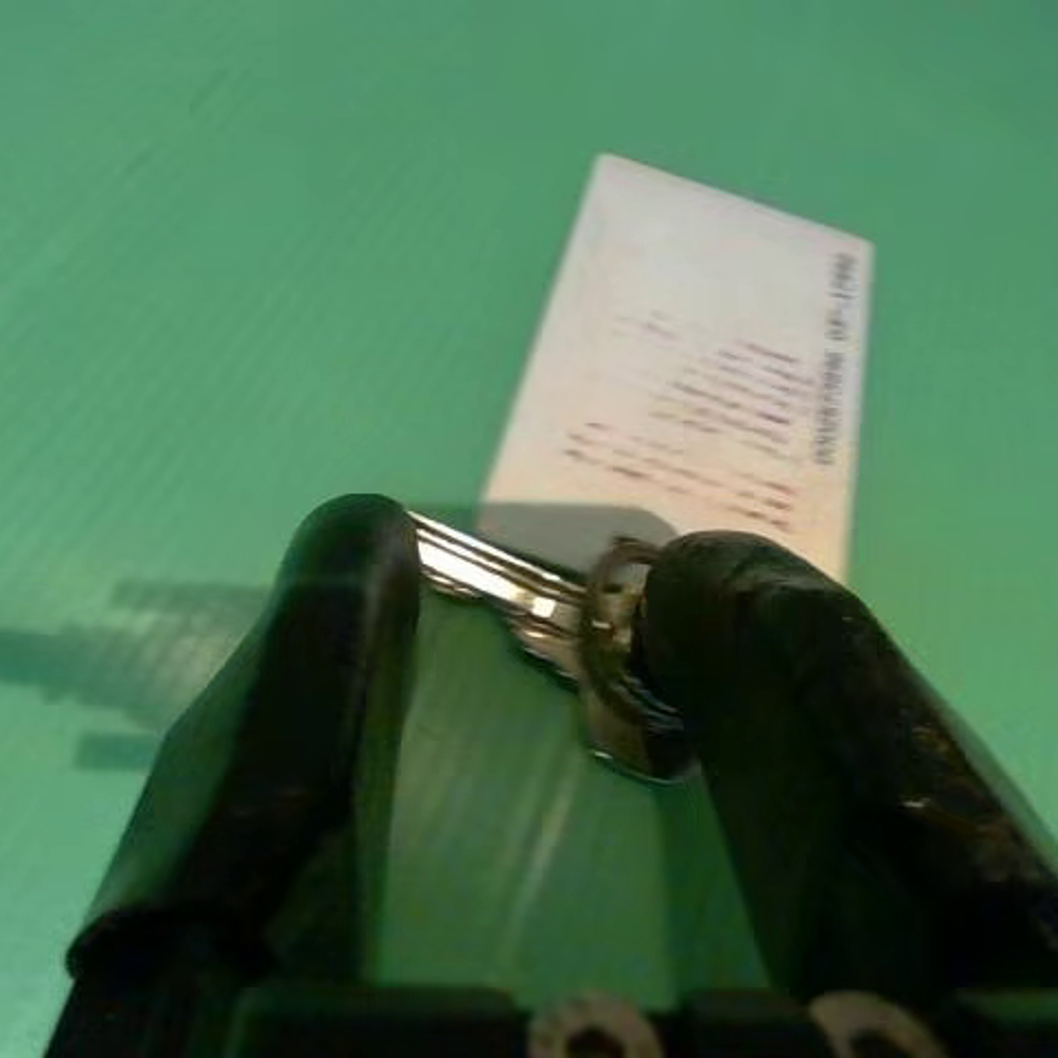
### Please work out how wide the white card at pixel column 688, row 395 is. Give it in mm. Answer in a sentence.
The white card at pixel column 688, row 395 is approximately 50 mm in width.

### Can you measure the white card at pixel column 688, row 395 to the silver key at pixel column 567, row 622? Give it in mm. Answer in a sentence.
The distance of the white card at pixel column 688, row 395 from the silver key at pixel column 567, row 622 is about 43 mm.

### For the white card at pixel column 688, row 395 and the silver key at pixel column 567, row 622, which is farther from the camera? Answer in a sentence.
Looking at the white card at pixel column 688, row 395 and the silver key at pixel column 567, row 622, the one further back is the white card.

